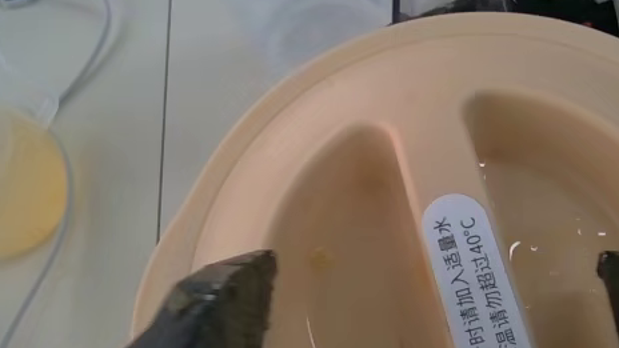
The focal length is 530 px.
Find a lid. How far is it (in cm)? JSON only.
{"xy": [450, 155], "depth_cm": 11.0}
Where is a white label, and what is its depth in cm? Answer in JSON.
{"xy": [483, 312], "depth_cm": 9.5}
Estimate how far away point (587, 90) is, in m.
0.114
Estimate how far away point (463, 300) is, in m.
0.096
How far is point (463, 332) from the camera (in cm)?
9.5
